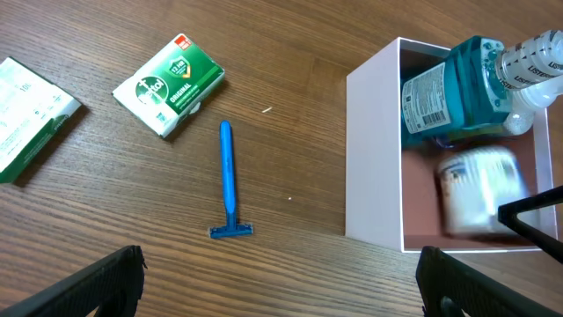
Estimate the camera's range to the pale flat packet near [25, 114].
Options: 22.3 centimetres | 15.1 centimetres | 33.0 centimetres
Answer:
22.3 centimetres
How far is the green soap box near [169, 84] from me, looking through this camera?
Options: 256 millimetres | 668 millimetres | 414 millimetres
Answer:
256 millimetres
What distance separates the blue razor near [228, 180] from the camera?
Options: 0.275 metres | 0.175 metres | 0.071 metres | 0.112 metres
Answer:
0.275 metres
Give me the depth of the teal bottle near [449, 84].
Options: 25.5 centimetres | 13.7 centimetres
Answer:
25.5 centimetres
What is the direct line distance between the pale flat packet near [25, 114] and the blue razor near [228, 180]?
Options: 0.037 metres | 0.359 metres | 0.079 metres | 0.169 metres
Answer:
0.169 metres
